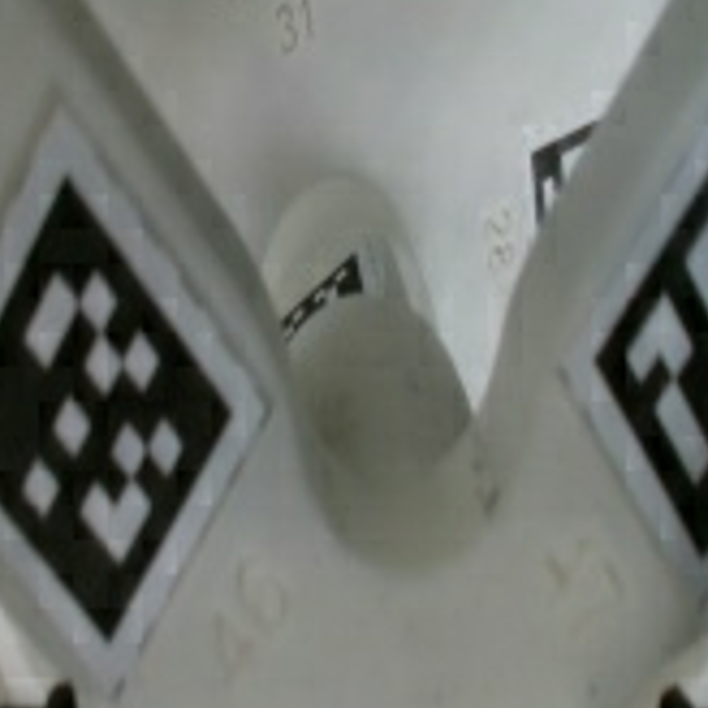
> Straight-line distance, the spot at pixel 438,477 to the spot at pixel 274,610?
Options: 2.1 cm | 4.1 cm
2.1 cm
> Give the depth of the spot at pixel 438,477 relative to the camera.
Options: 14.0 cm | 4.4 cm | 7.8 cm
7.8 cm
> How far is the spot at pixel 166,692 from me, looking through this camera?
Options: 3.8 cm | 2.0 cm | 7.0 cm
7.0 cm
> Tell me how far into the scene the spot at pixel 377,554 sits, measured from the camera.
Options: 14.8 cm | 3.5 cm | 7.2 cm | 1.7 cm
7.2 cm
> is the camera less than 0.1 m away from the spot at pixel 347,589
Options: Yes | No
Yes
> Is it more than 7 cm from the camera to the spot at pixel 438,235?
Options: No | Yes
Yes
